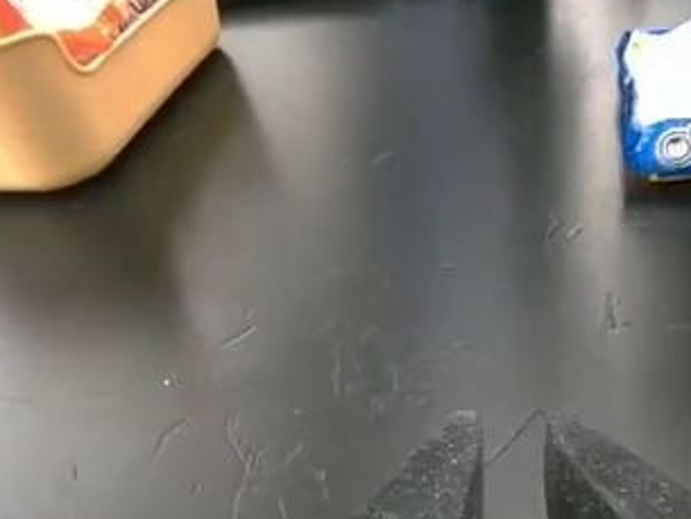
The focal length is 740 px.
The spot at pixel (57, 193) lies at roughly 38.1cm from the camera.
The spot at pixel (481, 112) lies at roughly 35.2cm from the camera.
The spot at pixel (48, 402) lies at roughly 26.9cm from the camera.
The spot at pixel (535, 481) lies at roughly 19.5cm from the camera.
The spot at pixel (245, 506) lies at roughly 21.4cm from the camera.
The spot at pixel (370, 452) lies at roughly 21.7cm from the camera.
